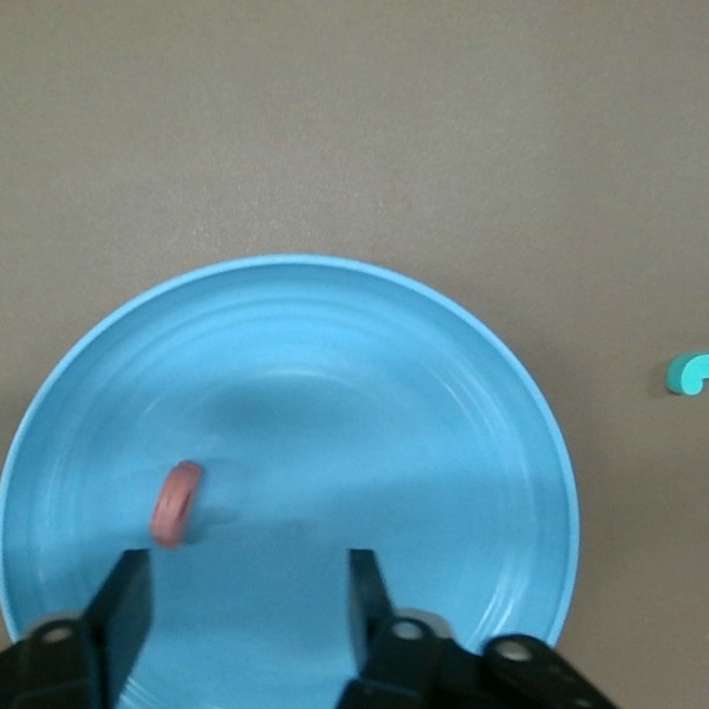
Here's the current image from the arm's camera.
### Tell me the gap between the fingertips and the blue plate at 349,409. (in mm) No need to be exact. Leave out the unit.
72

